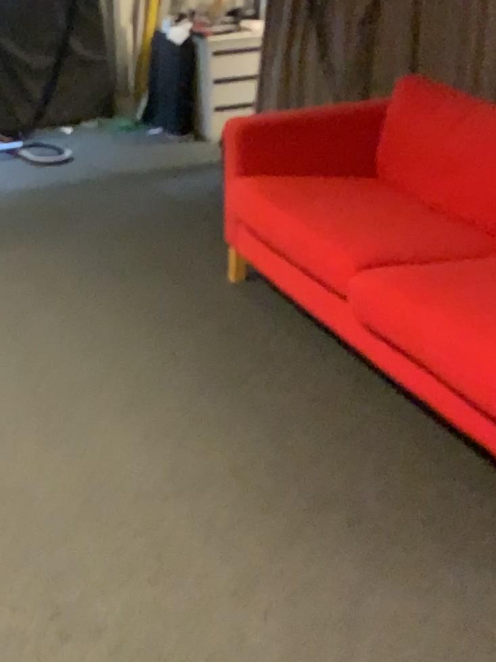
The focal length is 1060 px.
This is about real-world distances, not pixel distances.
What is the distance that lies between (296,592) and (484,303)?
88 centimetres

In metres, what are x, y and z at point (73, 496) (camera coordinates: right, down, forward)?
(-0.44, 0.41, 2.72)

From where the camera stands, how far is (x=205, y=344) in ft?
11.7

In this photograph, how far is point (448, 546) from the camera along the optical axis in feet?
8.31

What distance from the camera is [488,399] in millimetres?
2530

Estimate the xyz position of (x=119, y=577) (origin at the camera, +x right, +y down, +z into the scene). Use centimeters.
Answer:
(-29, 54, 243)

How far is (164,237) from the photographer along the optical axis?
453 cm

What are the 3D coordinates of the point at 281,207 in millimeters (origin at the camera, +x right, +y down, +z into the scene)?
(114, -419, 3591)

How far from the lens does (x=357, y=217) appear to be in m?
3.45

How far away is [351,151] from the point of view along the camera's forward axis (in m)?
3.99

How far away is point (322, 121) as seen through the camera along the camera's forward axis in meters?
3.97

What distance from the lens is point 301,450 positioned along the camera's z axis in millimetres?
2929

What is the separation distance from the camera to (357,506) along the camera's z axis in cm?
268
